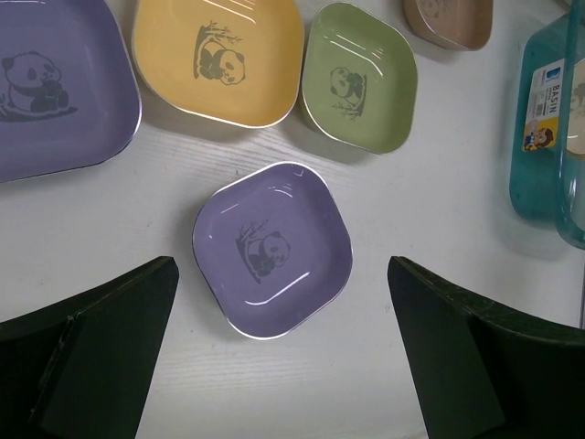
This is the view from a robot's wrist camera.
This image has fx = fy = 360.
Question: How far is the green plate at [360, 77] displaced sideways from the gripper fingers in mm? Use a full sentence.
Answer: The left-right offset of the green plate at [360, 77] with respect to the end effector is 80 mm right.

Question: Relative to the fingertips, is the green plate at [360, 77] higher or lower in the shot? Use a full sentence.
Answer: In the shot, the green plate at [360, 77] appears higher than the fingertips.

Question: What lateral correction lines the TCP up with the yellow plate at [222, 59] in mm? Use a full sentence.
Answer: The off-center distance of the yellow plate at [222, 59] from the gripper centerline is 59 mm left.

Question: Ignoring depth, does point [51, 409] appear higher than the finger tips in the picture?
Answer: No.

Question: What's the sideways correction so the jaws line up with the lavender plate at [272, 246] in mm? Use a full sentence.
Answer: Measured sideways from the fingers, the position of the lavender plate at [272, 246] is 15 mm left.

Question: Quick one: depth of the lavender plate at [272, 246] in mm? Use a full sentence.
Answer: In this image, the depth of the lavender plate at [272, 246] is roughly 347 mm.

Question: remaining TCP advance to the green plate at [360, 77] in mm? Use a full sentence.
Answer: The forward distance from the fingertips along the tool axis to the green plate at [360, 77] is 298 mm.

